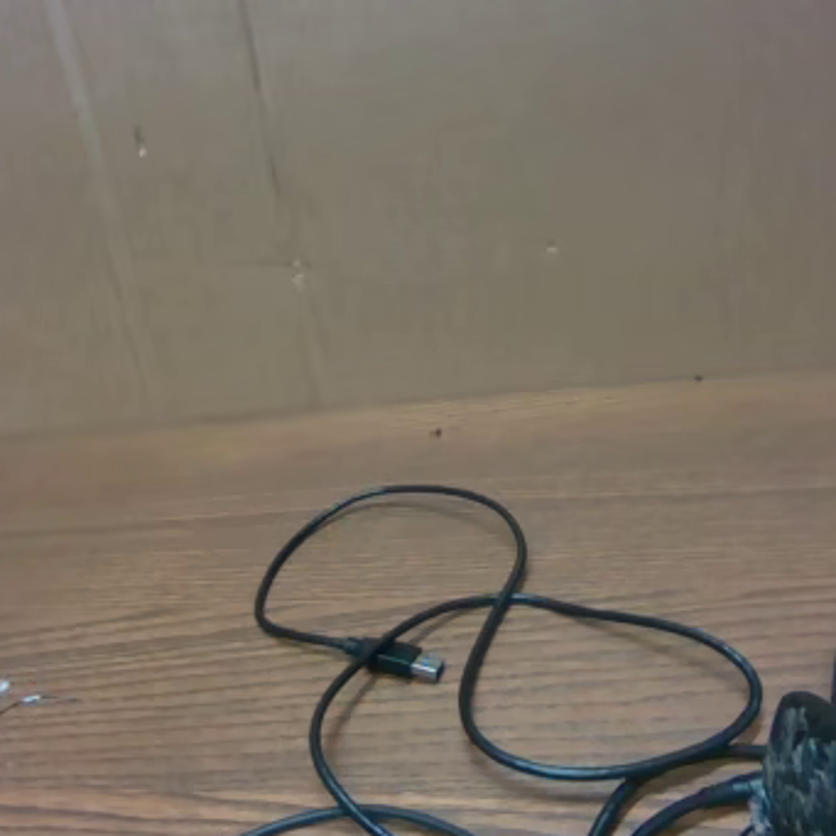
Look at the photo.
The axial distance from the jaws to the plug at (408, 663) is 21.4 centimetres.
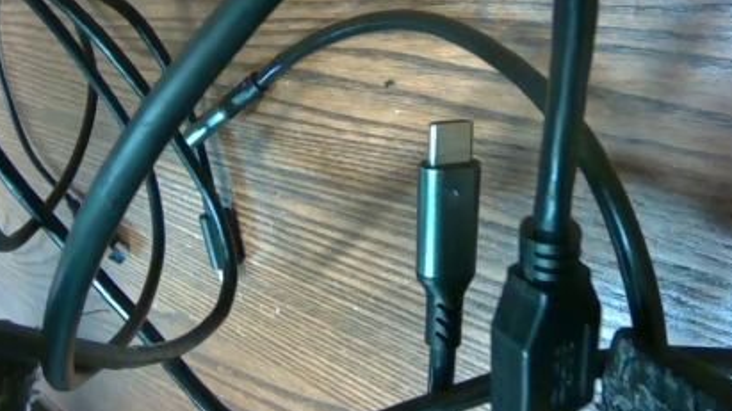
The axial distance from the jaws to the USB-C plug at (447, 191) is 1.5 centimetres.
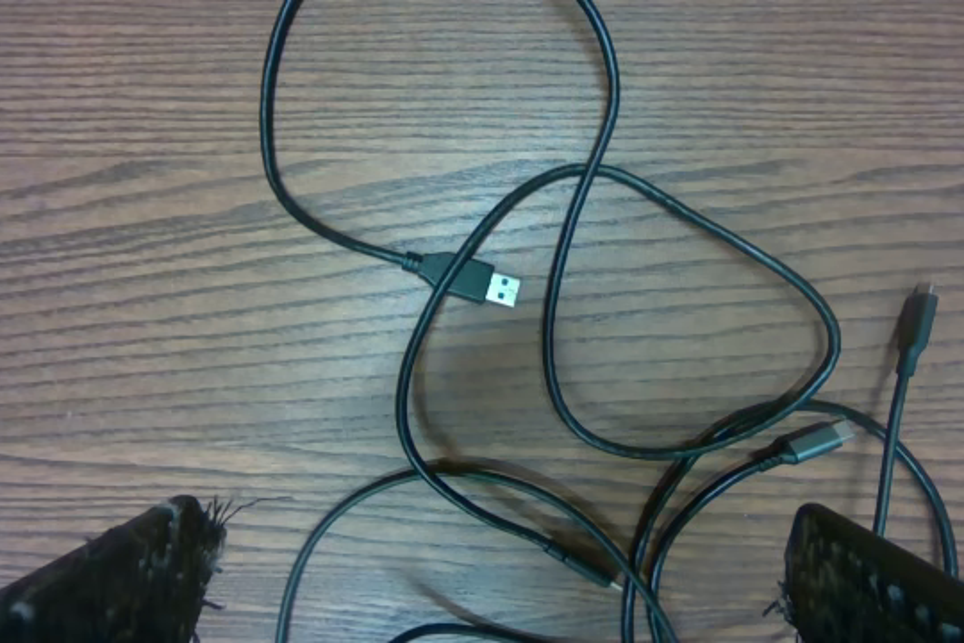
The axial distance from the jaws to the silver-tipped USB plug at (481, 283) is 14.9 centimetres.
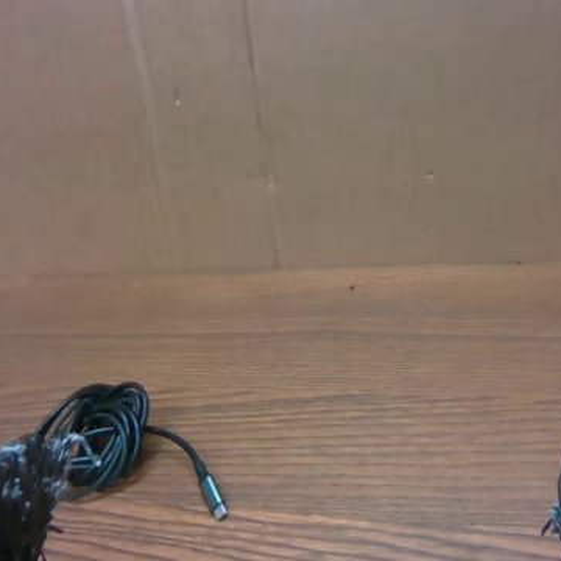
The axial distance from the jaws to the coil at (100, 429) is 20.1 centimetres.
